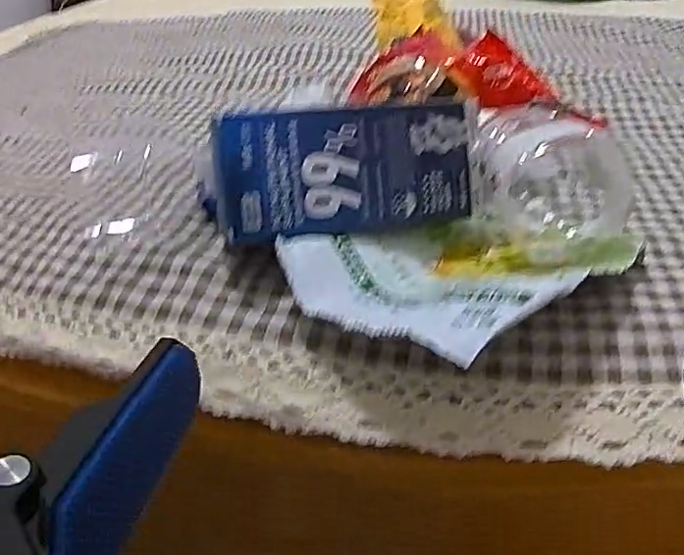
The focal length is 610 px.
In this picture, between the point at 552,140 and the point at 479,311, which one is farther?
the point at 552,140

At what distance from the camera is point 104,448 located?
89 mm

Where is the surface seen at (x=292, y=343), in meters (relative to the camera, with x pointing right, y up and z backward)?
(-0.022, -0.030, -0.267)

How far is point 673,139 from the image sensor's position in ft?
1.435

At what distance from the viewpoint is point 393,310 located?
0.245m

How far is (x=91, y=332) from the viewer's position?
0.285 metres

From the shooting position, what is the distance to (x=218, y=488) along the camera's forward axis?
0.291 m

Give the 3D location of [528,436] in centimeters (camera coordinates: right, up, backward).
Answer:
(7.1, -6.5, -22.6)

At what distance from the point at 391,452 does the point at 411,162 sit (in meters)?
0.138

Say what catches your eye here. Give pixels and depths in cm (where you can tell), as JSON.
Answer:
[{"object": "flat white-green wrapper", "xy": [439, 293]}, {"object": "clear plastic bottle", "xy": [552, 171]}, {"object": "blue carton", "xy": [350, 176], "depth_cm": 28.4}]

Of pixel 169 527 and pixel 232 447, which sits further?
pixel 169 527

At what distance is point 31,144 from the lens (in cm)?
51.1

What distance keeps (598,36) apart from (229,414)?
768 mm

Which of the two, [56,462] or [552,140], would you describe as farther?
[552,140]

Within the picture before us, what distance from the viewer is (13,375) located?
30.2 cm

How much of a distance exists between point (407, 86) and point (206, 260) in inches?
6.92

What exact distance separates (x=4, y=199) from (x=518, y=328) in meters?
0.373

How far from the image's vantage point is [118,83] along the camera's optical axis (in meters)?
0.673
